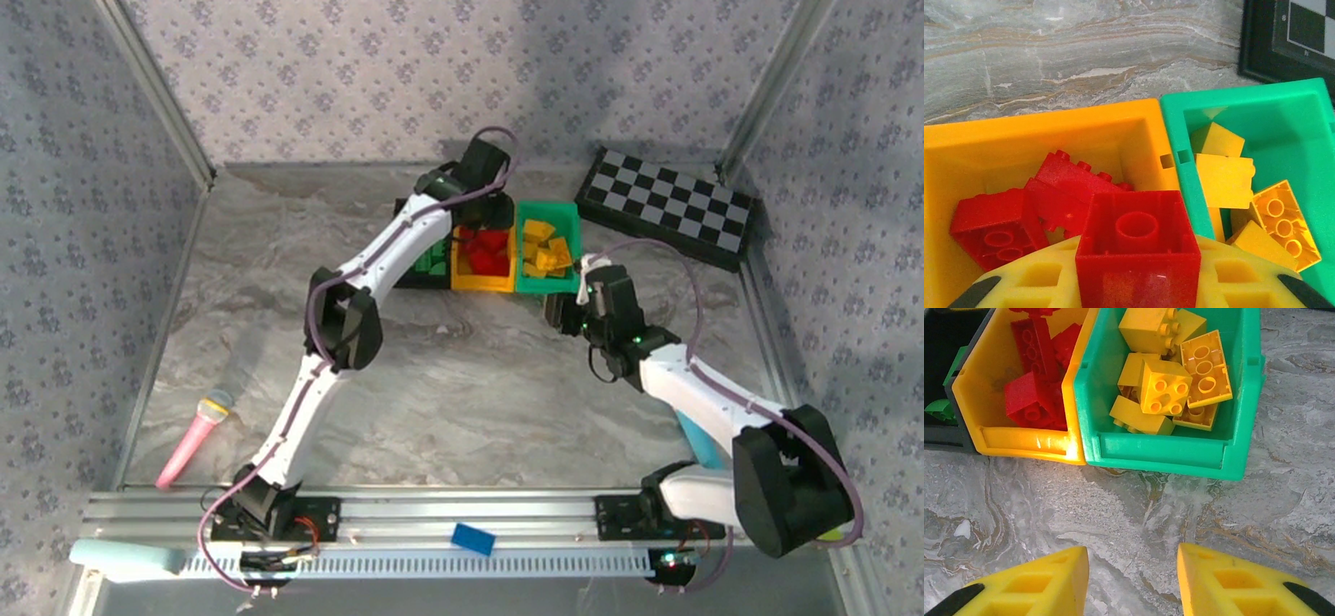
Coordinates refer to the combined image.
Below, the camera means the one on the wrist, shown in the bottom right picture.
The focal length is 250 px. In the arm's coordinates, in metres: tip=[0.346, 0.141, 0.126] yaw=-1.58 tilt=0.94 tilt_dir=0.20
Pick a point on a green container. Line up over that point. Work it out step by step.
Green container: pixel (1161, 452)
Spot straight below the gripper: (1173, 572)
Gap right in the image: about 0.005 m, ignoring height (the point only appears left of the landing spot because of the viewpoint)
Gap up in the image: about 0.077 m
Image right, in the arm's axes = (cos(yaw), sin(yaw)) = (cos(-1.58), sin(-1.58)) = (-0.009, -1.000)
Image up, in the arm's axes = (-sin(yaw), cos(yaw)) = (1.000, -0.009)
Move = gap right * image right + gap up * image up = 0.005 * (-0.009, -1.000) + 0.077 * (1.000, -0.009) = (0.077, -0.006) m
Target = tip + move = (0.346, 0.141) + (0.077, -0.006) = (0.423, 0.135) m
Distance to move = sqrt(0.077^2 + (-0.006)^2) = 0.077 m
Lined up before moving (within 0.02 m)? 0.077 >= 0.02, so no
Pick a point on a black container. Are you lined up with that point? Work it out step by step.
Black container: pixel (943, 433)
Spot straight below the gripper: (1173, 572)
Gap right in the image: about -0.218 m
Gap up in the image: about 0.137 m
Image right, in the arm's axes = (cos(yaw), sin(yaw)) = (cos(-1.58), sin(-1.58)) = (-0.009, -1.000)
Image up, in the arm's axes = (-sin(yaw), cos(yaw)) = (1.000, -0.009)
Move = gap right * image right + gap up * image up = -0.218 * (-0.009, -1.000) + 0.137 * (1.000, -0.009) = (0.139, 0.217) m
Target = tip + move = (0.346, 0.141) + (0.139, 0.217) = (0.485, 0.358) m
Distance to move = sqrt(0.139^2 + 0.217^2) = 0.258 m
Lined up (within 0.02 m)? 0.258 >= 0.02, so no
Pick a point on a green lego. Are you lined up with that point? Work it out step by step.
Green lego: pixel (936, 408)
Spot straight below the gripper: (1173, 572)
Gap right in the image: about -0.253 m
Gap up in the image: about 0.182 m
Image right, in the arm's axes = (cos(yaw), sin(yaw)) = (cos(-1.58), sin(-1.58)) = (-0.009, -1.000)
Image up, in the arm's axes = (-sin(yaw), cos(yaw)) = (1.000, -0.009)
Move = gap right * image right + gap up * image up = -0.253 * (-0.009, -1.000) + 0.182 * (1.000, -0.009) = (0.184, 0.251) m
Target = tip + move = (0.346, 0.141) + (0.184, 0.251) = (0.530, 0.392) m
Distance to move = sqrt(0.184^2 + 0.251^2) = 0.311 m
Lined up (within 0.02 m)? 0.311 >= 0.02, so no
